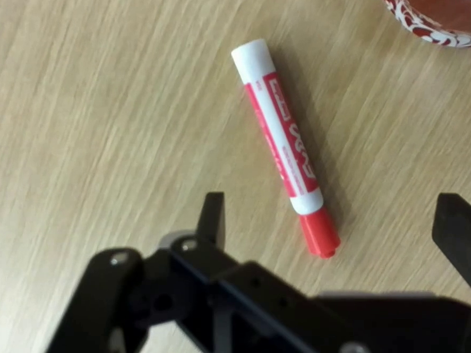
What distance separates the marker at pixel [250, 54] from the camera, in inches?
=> 7.6 in
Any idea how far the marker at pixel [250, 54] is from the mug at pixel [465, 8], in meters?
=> 0.099 m
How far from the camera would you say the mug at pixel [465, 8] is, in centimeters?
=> 12.1 cm
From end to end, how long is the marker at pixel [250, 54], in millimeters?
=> 120 mm
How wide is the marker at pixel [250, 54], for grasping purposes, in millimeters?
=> 17 mm
